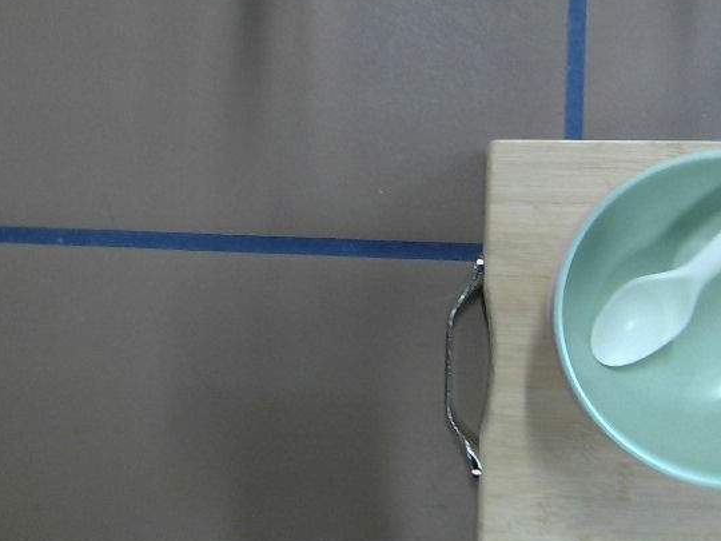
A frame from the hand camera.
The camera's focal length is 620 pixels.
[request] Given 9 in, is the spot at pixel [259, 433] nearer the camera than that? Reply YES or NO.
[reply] NO
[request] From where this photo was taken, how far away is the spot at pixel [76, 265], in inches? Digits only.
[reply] 14.3
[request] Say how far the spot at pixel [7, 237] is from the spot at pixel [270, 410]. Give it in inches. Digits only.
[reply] 7.3
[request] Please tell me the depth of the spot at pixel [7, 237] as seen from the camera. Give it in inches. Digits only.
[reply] 14.5
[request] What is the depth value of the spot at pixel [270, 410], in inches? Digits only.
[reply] 13.7
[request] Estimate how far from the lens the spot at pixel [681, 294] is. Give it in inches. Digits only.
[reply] 10.8
